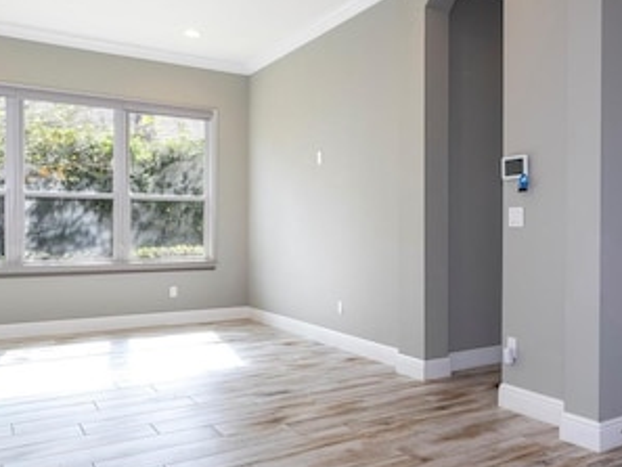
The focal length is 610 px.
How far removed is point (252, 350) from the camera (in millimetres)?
5511

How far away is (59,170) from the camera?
22.4ft

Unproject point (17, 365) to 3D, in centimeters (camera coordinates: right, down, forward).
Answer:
(-217, 102, 529)

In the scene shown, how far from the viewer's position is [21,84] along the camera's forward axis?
6621mm

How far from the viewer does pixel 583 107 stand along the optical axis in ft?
9.18

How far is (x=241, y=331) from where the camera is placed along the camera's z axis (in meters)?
6.56

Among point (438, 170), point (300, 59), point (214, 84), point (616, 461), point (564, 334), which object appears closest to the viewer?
point (616, 461)

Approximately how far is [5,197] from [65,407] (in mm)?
3242

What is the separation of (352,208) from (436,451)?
2750mm

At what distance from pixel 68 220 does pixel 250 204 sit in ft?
6.04

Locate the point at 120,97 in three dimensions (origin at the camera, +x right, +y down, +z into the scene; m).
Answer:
(-1.92, -1.44, 7.01)

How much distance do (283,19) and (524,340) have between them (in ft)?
12.6

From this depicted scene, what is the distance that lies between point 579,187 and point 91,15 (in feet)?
16.1

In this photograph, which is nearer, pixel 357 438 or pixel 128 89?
pixel 357 438

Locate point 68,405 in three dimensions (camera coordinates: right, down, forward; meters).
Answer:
(-1.40, 1.04, 4.08)

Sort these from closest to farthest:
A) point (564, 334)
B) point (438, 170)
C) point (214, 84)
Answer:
point (564, 334)
point (438, 170)
point (214, 84)

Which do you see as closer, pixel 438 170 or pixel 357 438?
pixel 357 438

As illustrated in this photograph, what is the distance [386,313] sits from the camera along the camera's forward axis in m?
4.79

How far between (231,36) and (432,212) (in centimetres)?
329

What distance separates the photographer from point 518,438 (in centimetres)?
294

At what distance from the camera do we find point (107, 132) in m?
7.01

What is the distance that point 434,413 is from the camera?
3438mm

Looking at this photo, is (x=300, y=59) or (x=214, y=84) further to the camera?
(x=214, y=84)
